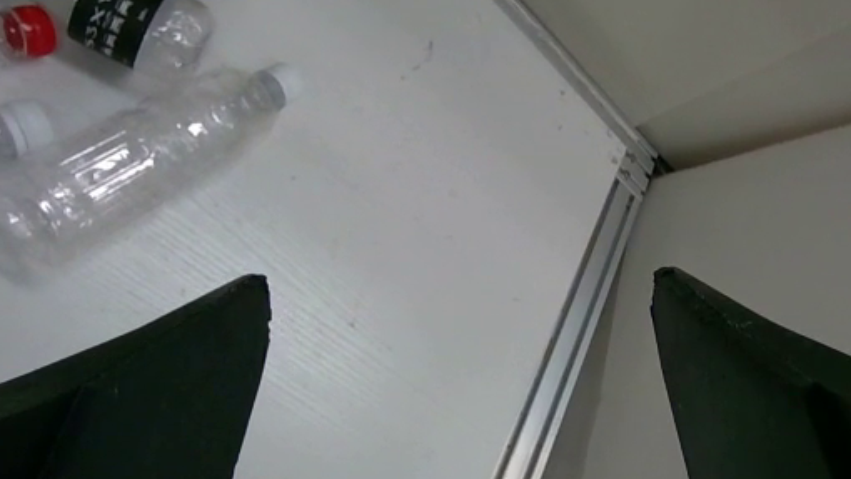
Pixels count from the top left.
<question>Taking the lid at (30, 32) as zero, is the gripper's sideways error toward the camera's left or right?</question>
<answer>right</answer>
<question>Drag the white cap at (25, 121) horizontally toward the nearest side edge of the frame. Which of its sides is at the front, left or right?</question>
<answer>left</answer>
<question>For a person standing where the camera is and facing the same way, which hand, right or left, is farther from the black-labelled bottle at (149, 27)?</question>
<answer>right</answer>
